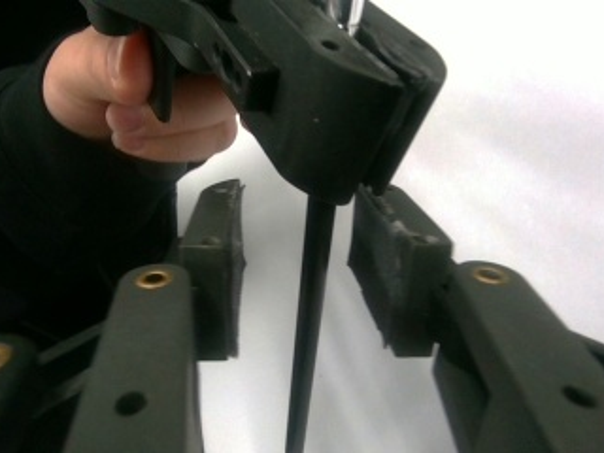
point <261, 355> vs point <102, 72>, which is further away
Answer: point <261, 355>
How far does the camera sit from point <393, 97>? In inches, please. No need to be exact. Number only.
Answer: 2
Estimate the distance from the camera to point <402, 321>. In inches, please. No need to be exact. Number only.
Answer: 3
what depth is point <555, 100> at
In inches, please. No need to be exact. Number only.
Answer: 8
Is point <155, 23> in excess of 1in from the lens? Answer yes or no.
Answer: Yes
Is it more than 4in from the camera to point <603, 42>? Answer yes or no.
Answer: Yes
